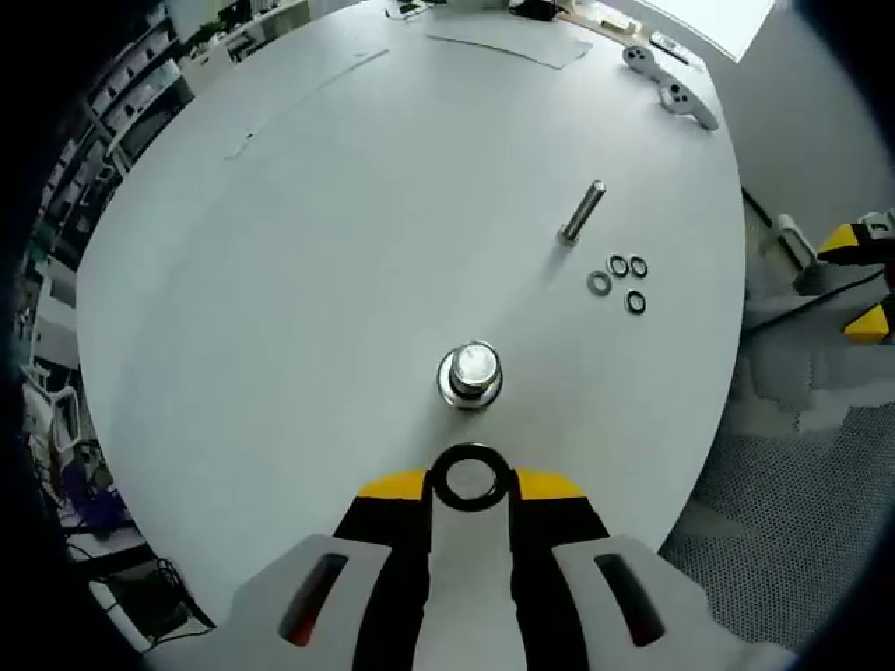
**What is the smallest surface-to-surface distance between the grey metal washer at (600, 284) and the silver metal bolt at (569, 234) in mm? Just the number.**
25

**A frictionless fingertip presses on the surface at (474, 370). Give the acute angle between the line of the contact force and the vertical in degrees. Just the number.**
7

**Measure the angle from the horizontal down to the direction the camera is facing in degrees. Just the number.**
77

